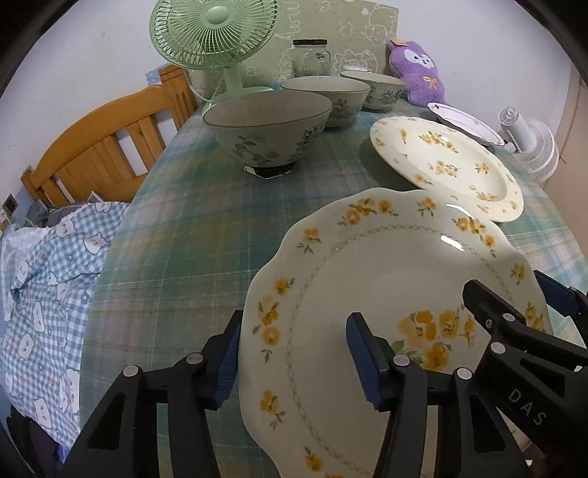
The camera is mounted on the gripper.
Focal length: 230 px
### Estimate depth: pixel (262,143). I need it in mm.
Approximately 164mm

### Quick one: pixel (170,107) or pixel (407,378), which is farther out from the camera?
Pixel (170,107)

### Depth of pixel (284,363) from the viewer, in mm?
Approximately 103mm

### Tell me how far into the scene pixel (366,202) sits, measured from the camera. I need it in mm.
Approximately 148mm

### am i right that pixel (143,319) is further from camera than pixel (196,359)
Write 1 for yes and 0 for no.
1

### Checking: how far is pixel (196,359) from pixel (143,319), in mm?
Approximately 103mm

